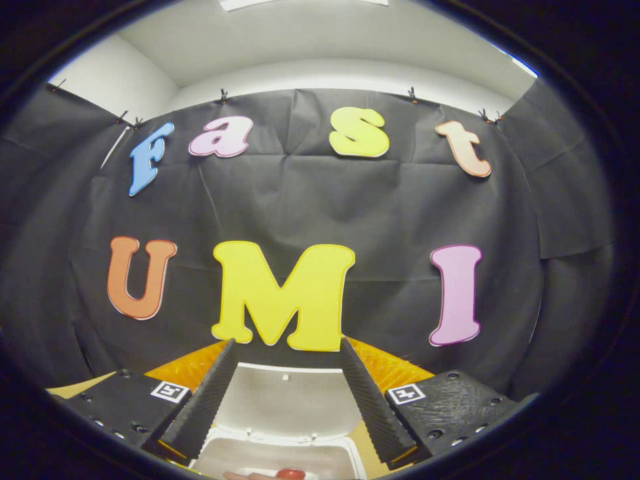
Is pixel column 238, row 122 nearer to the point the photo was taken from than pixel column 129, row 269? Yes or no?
No
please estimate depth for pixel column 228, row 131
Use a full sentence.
Pixel column 228, row 131 appears at a camera distance of 61.2 cm.
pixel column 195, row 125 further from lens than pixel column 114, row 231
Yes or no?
Yes
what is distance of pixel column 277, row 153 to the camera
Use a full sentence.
From where the picture was taken, pixel column 277, row 153 is about 59.3 cm away.
